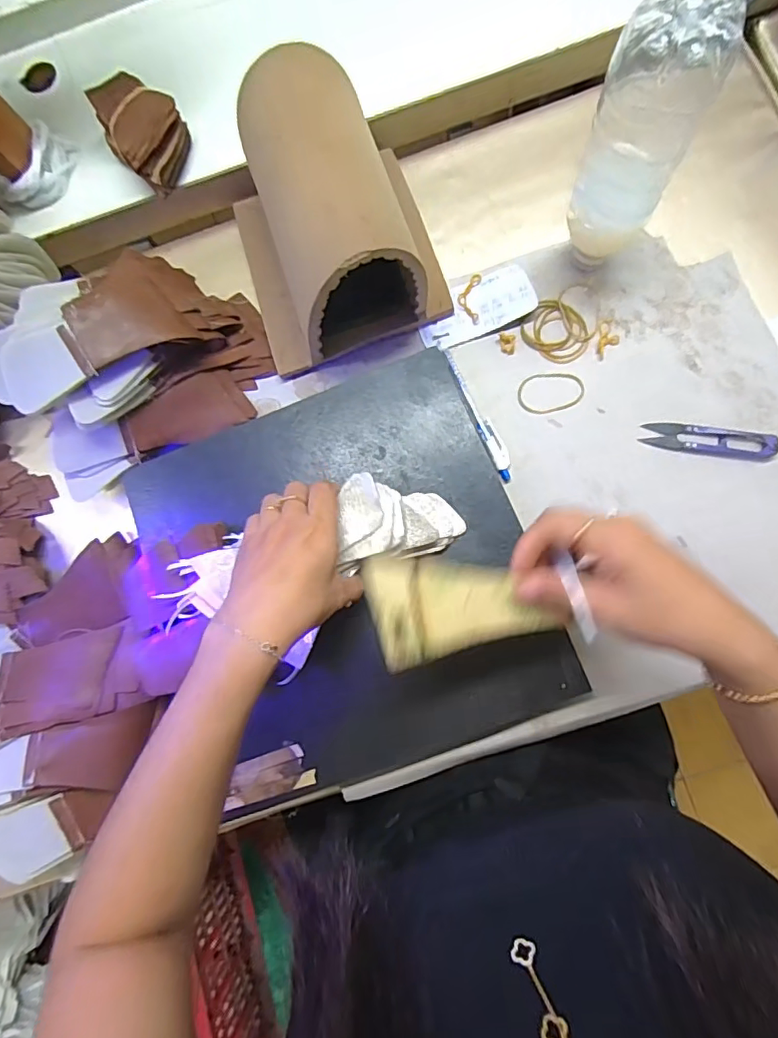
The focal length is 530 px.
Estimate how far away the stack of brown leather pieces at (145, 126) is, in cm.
47.6
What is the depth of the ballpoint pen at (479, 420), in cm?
45.5
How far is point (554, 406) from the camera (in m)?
0.452
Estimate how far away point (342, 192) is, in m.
0.363
